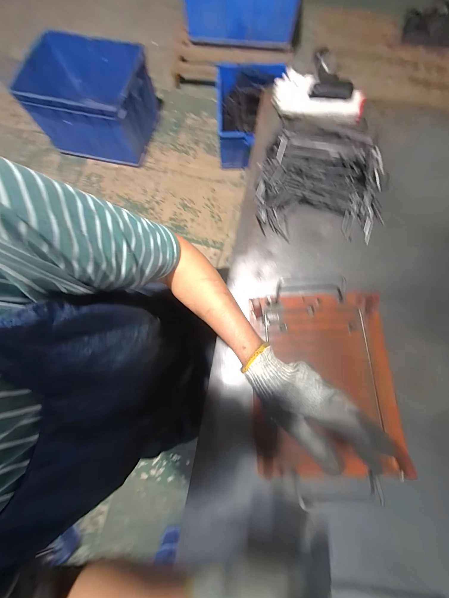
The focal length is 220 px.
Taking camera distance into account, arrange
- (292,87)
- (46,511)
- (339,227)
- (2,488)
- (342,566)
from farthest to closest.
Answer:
(292,87), (339,227), (342,566), (46,511), (2,488)

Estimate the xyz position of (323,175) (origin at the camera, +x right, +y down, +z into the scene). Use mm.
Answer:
(212, -264, 474)

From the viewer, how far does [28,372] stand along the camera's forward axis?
164 millimetres

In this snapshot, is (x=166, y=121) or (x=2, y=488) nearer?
(x=2, y=488)

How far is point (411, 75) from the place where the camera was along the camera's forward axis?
1397 millimetres

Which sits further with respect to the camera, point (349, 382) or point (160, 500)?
point (160, 500)

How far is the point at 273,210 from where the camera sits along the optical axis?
1.587ft

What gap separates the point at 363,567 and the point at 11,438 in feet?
1.626

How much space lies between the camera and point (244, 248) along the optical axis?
48.9 centimetres

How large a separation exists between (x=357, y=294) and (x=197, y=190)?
121.9cm

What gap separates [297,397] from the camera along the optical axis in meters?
0.249

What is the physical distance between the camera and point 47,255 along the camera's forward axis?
16.8 centimetres

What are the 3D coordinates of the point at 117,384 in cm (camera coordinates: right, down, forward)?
(-11.6, 9.3, 24.0)

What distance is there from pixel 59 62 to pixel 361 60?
1889 millimetres

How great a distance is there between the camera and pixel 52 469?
0.189 m

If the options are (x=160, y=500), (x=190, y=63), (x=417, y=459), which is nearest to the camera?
(x=417, y=459)

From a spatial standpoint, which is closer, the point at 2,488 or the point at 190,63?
the point at 2,488

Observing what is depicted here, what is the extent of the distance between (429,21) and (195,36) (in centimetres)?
158.0

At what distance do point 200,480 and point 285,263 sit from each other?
1.436 ft

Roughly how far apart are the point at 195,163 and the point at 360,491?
1.606 metres

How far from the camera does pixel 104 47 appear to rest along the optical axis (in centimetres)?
121.4

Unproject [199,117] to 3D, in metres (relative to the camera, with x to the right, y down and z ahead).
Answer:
(-0.165, -1.204, 1.469)

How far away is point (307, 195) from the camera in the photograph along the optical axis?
476mm
